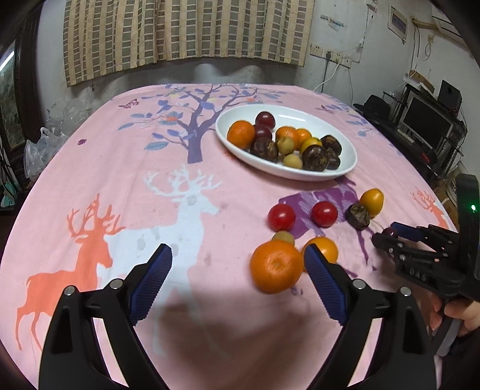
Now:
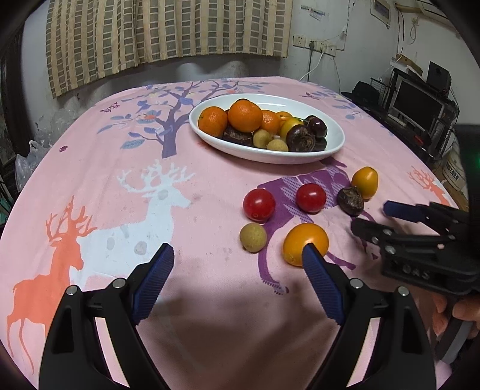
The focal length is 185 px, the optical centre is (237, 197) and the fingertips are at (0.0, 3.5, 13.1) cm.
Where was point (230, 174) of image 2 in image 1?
[254, 185]
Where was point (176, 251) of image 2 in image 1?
[206, 254]
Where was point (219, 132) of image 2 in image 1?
[245, 146]
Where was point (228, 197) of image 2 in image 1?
[252, 208]
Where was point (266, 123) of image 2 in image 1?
[287, 139]
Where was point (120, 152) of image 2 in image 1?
[144, 153]
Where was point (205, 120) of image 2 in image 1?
[234, 133]
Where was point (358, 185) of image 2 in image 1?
[365, 205]
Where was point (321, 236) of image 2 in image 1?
[332, 249]
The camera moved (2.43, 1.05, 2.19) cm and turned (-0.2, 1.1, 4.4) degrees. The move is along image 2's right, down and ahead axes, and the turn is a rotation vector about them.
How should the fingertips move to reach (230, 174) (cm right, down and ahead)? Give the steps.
In image 1: (254, 185)
Lens distortion: small
Without the rotation = (254, 185) rotated by (0.2, -1.1, -4.4) degrees = (249, 183)
Parallax in x = 249 - 230 = 19 px
Pixels from centre = 249 - 237 = 12 px
Depth = (focal length * move right - pixels from centre * move ahead) / parallax = (185 * 2.43 - 12 * 2.19) / 19 = (449.55 - 26.28) / 19 = 423.27 / 19 = 22.3 cm
Right of the camera = (x - centre x) * depth / focal length = (230 - 237) * 22.3 / 185 = -0.8 cm
Down from the camera = (y - centre y) * depth / focal length = (174 - 197) * 22.3 / 185 = -2.8 cm
From the fingertips = (right, down, depth) - fingertips = (-0.8, -2.8, 22.3) - (0.0, 3.5, 13.1) = (-0.8, -6.3, 9.2) cm
Between the fingers? no
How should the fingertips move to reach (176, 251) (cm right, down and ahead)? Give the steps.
In image 1: (206, 254)
Lens distortion: too large to triangulate
Estimated depth ≈ 14.9 cm
Right of the camera ≈ -5.3 cm
Down from the camera ≈ 4.6 cm
From the fingertips = (right, down, depth) - fingertips = (-5.3, 4.6, 14.9) - (0.0, 3.5, 13.1) = (-5.3, 1.1, 1.8) cm
Between the fingers? no
